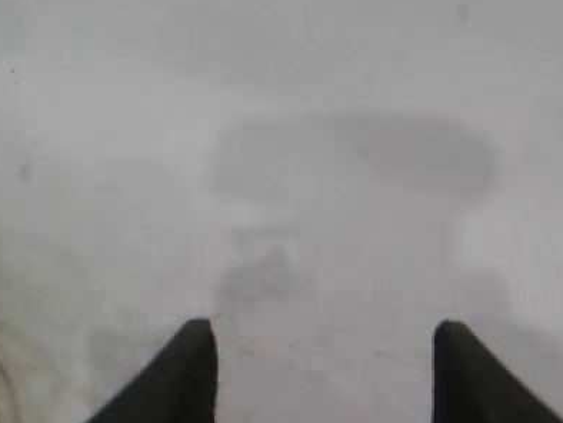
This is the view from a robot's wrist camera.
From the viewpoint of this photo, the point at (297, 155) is 22.2 centimetres away.
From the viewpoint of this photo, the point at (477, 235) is 21.4 centimetres away.
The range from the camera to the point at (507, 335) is 21.2 centimetres.
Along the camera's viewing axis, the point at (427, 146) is 21.8 centimetres out.
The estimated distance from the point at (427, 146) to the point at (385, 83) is 2.3 centimetres.
